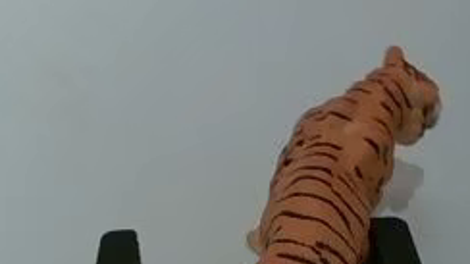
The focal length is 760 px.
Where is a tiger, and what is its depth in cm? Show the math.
Position in the image: (336, 164)
Opposite edges: (266, 207), (367, 245)
Apparent size = sqrt((367 - 266)**2 + (245 - 207)**2) = 108 px
Real size ~ 2.4 cm
Distance from the camera = focal length * real size / apparent size = 760 * 2.4 / 108 = 16.9 cm
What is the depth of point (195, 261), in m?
0.22
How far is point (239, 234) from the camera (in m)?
0.23
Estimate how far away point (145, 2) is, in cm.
27.9
